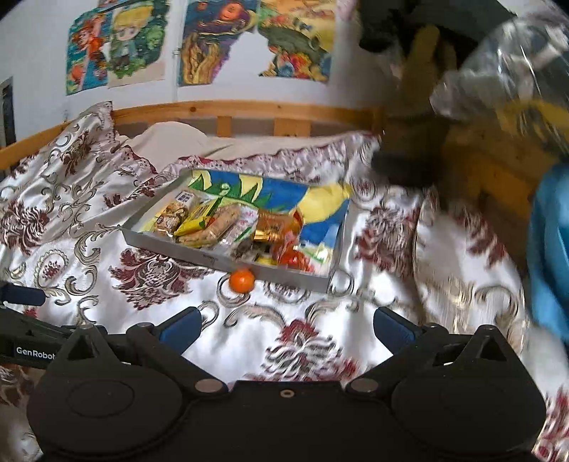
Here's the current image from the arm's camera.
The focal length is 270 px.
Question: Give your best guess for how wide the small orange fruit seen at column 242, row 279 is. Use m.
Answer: 0.035

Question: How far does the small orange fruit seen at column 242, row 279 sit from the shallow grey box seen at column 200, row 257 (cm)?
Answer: 7.9

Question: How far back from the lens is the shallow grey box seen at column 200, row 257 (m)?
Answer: 0.371

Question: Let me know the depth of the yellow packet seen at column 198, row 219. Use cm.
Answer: 39.7

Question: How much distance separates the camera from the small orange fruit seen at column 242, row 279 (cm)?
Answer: 33.9

